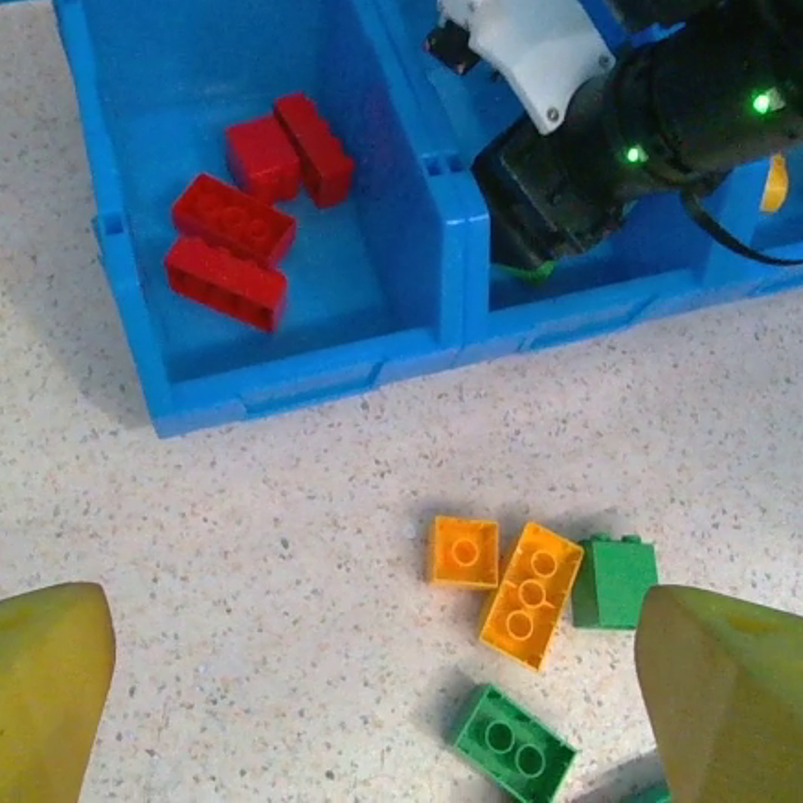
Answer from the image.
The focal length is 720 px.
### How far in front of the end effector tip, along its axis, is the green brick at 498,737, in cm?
Roughly 14.0 centimetres ahead of the tips.

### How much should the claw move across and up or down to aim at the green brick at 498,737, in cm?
5.7 centimetres to the right and 22.2 centimetres down, roughly.

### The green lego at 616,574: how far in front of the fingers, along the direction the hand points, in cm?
Around 19.0 centimetres forward.

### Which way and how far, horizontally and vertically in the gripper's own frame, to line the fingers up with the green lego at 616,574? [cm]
The in-plane displacement from the gripper axis to the green lego at 616,574 amounts to 11.6 centimetres to the right and 17.1 centimetres down.

